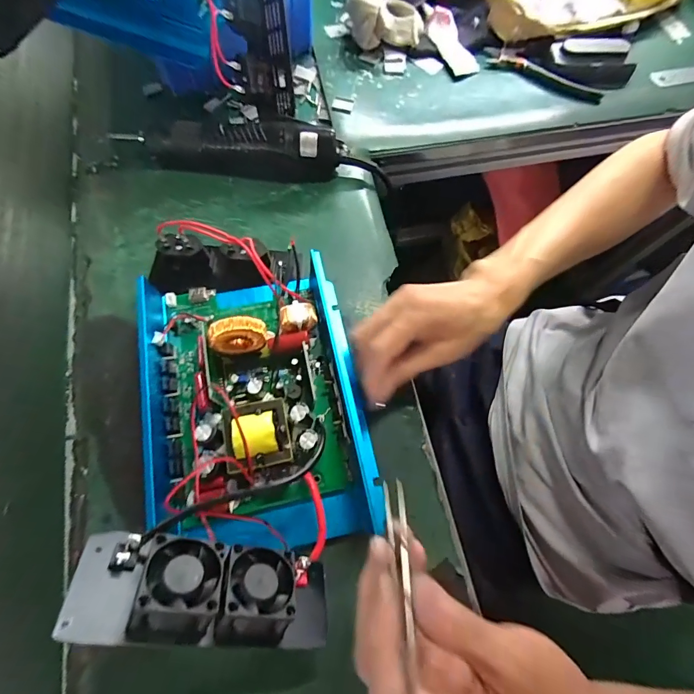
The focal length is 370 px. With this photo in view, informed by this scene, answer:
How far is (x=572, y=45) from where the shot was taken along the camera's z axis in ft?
1.439

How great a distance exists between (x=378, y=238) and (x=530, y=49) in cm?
33.6

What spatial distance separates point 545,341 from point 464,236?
0.694 m

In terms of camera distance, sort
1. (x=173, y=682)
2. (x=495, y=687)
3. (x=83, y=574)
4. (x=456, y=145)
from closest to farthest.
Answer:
(x=495, y=687), (x=83, y=574), (x=173, y=682), (x=456, y=145)

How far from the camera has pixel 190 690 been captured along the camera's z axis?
241 millimetres

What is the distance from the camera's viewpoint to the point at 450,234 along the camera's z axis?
106.6 centimetres

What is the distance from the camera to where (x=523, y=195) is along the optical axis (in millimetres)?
1023

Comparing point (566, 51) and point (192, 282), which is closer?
point (192, 282)

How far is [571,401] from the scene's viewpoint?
1.194 feet

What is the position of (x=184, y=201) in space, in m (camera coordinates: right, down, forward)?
(-0.166, -0.149, 0.377)

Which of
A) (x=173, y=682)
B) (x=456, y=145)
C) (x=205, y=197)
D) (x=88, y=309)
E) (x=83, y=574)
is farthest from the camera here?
(x=456, y=145)

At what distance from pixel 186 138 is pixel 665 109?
55.1 centimetres

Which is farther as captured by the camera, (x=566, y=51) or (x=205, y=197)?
(x=566, y=51)

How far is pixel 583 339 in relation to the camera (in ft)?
1.352

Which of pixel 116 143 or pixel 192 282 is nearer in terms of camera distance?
pixel 192 282

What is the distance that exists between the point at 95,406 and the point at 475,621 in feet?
0.999

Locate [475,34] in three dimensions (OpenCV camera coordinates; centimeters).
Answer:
(16.4, -39.6, 46.9)

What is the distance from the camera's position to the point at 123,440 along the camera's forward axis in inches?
11.60

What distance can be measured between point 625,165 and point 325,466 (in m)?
0.364

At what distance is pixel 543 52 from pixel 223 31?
0.390 metres

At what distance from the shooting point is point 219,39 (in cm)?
33.7

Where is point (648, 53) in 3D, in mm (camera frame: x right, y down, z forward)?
(373, -363, 458)

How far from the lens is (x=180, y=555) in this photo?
20.3 centimetres
